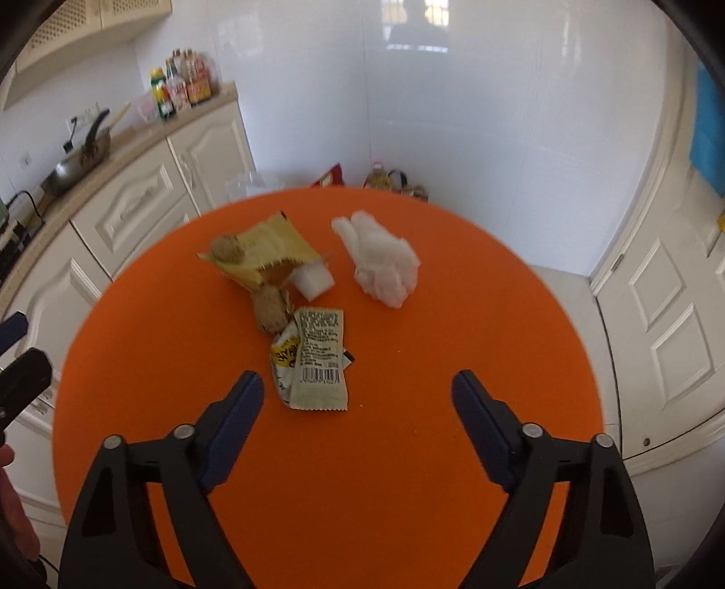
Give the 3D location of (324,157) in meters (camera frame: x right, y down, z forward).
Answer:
(-0.134, -0.589, 1.061)

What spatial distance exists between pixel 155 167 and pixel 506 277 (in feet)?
3.10

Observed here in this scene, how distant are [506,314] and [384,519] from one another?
18.5cm

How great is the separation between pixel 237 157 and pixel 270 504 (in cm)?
122.3

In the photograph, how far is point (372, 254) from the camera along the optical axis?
0.715ft

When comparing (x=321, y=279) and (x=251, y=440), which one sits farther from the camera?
(x=321, y=279)

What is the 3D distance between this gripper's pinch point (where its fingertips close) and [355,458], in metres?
0.07

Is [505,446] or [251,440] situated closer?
[505,446]

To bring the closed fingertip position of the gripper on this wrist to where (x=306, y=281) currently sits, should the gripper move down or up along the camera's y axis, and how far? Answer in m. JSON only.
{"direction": "up", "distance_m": 0.050}

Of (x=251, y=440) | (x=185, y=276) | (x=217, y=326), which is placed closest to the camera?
(x=251, y=440)

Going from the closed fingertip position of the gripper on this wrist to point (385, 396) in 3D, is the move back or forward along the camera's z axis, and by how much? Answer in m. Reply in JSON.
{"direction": "forward", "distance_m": 0.051}

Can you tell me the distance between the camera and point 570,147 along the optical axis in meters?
0.72

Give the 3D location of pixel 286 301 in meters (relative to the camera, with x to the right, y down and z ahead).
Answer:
(-0.055, 0.002, 0.216)

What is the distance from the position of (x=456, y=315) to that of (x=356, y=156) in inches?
39.63

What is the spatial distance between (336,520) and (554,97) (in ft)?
3.94

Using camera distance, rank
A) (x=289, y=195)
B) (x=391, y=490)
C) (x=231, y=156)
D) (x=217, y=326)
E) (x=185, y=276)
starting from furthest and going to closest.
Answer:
(x=231, y=156) → (x=289, y=195) → (x=185, y=276) → (x=217, y=326) → (x=391, y=490)

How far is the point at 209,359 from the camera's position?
20.4 cm

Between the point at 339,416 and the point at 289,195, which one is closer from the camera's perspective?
the point at 339,416

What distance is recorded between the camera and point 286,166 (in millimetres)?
1125

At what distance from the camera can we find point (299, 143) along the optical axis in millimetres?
1029

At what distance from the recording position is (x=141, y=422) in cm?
16.4

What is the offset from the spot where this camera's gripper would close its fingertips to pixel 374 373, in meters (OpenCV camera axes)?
(0.012, 0.016, 0.063)

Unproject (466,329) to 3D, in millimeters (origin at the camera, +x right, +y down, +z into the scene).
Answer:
(87, 25, 209)

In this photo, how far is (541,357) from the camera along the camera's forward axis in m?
0.18

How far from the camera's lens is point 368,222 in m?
0.24

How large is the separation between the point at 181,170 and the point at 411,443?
1.01 meters

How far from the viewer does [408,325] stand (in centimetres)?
21.5
